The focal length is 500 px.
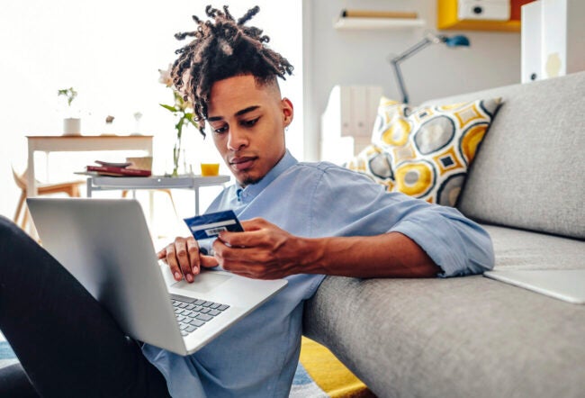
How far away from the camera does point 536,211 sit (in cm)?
136

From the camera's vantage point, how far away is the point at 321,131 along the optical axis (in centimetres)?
356

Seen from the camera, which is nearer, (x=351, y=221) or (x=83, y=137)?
(x=351, y=221)

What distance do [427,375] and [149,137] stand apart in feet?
8.58

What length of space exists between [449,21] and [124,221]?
11.4ft

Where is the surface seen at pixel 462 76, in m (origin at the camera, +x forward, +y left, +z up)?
(3.78, -1.28, 0.92)

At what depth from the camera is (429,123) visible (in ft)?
5.86

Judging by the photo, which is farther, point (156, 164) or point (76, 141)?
point (156, 164)

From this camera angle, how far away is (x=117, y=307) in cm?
73

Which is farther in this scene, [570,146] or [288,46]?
[288,46]

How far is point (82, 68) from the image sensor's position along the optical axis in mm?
3568

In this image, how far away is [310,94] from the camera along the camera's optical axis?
358 cm

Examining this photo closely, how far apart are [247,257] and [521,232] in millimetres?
983

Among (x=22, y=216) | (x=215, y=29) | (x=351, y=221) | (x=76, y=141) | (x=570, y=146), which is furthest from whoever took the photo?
(x=22, y=216)

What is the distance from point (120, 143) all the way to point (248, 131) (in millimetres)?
2143

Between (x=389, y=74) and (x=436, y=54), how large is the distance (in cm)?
40

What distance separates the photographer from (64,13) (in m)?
3.51

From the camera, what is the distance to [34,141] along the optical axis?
271 cm

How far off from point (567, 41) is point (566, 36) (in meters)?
0.02

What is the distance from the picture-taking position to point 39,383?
2.25 ft

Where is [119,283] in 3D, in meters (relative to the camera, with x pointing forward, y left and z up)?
(0.69, 0.24, -0.12)

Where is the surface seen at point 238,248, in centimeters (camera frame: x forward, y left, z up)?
(72, 8, -7)

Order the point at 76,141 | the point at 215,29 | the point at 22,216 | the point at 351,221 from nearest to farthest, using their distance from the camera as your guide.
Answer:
the point at 351,221 < the point at 215,29 < the point at 76,141 < the point at 22,216
